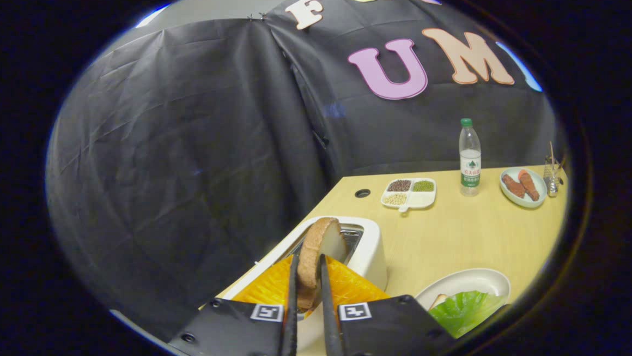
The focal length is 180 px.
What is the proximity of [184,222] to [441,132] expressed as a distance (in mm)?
1076

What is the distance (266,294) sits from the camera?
77mm

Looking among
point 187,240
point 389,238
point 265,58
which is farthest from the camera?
point 265,58

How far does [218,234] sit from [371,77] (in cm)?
99.5

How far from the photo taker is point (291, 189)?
837 millimetres

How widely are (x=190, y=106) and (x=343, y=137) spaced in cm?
72.4

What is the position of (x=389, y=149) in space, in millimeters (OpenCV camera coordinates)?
(351, -162, 799)

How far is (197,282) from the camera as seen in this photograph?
0.451 metres

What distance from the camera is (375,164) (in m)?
0.876

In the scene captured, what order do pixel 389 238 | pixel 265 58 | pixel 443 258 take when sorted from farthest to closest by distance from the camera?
1. pixel 265 58
2. pixel 389 238
3. pixel 443 258

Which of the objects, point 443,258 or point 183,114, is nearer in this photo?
point 443,258

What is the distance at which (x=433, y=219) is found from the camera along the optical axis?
0.376 metres

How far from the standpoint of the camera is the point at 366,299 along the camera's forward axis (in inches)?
2.87

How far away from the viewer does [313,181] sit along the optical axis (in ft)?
2.850

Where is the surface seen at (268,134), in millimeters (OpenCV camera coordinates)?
(-203, -216, 737)

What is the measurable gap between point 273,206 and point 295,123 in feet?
1.463

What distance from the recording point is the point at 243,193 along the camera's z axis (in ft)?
2.132

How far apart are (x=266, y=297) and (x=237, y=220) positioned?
62.2 centimetres

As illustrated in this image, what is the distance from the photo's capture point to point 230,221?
1.975ft

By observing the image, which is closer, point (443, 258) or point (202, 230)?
point (443, 258)

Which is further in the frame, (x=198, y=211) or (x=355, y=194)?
(x=355, y=194)

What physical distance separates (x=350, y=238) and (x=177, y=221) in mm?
573

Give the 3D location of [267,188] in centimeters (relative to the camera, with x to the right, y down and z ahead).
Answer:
(-20.0, 4.8, 72.4)
